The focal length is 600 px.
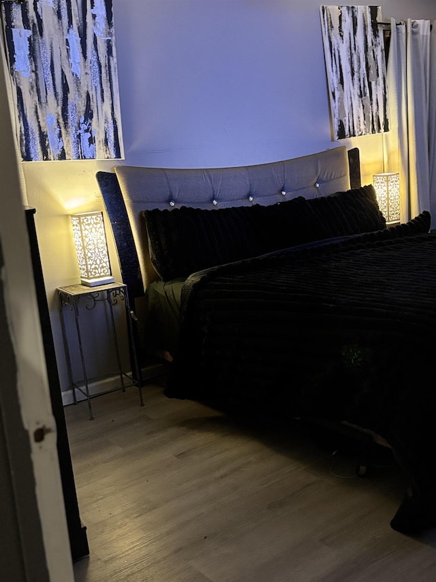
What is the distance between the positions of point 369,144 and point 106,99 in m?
2.14

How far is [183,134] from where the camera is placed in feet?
11.3

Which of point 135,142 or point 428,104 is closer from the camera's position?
point 135,142

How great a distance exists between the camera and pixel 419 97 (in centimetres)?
441

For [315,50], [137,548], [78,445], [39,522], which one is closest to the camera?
[39,522]

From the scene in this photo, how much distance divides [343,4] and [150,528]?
369 cm

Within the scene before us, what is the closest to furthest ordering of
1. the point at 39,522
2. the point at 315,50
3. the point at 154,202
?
the point at 39,522 < the point at 154,202 < the point at 315,50

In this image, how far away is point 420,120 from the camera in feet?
14.5

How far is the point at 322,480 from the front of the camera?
215 cm

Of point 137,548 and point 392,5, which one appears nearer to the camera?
point 137,548

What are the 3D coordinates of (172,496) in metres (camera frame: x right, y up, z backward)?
(-0.16, -0.73, -2.14)

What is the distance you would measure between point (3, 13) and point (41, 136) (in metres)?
0.57

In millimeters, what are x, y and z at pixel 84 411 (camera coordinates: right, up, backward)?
(-676, -608, -3031)

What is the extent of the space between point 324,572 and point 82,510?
35.2 inches

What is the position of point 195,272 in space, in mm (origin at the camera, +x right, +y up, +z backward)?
(-113, 91, -2961)

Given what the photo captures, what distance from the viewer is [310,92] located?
13.1ft

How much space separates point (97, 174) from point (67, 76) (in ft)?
1.63

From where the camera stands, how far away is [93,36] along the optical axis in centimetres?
304

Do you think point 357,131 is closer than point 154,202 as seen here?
No

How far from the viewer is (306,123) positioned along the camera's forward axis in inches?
158

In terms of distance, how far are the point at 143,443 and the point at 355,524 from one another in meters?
1.05

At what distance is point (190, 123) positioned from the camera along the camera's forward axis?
346 centimetres

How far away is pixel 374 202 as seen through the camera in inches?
149
